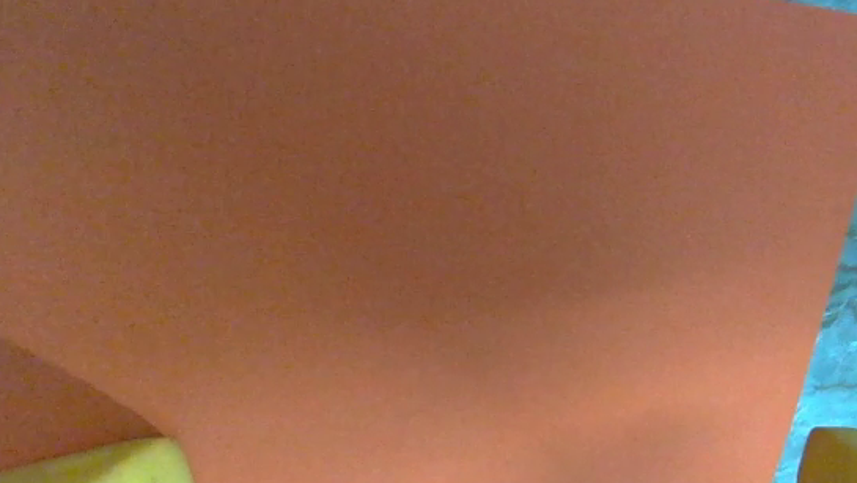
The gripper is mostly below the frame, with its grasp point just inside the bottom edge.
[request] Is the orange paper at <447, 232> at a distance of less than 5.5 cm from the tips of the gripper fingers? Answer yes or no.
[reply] Yes.
